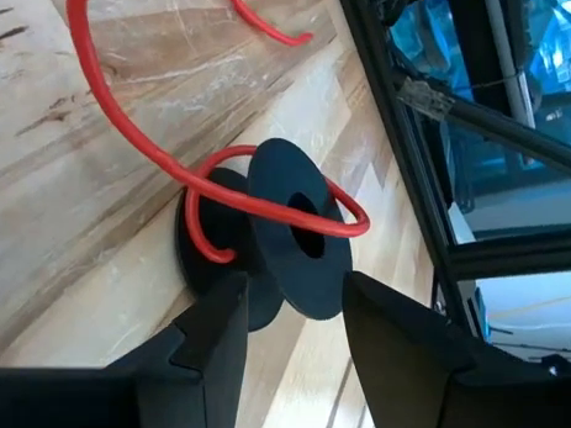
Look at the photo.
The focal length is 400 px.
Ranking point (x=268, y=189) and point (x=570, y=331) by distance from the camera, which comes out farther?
Point (x=570, y=331)

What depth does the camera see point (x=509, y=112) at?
71 cm

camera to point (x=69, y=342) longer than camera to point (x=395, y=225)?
No

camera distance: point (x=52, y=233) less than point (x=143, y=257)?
Yes

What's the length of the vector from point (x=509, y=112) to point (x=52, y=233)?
77 cm

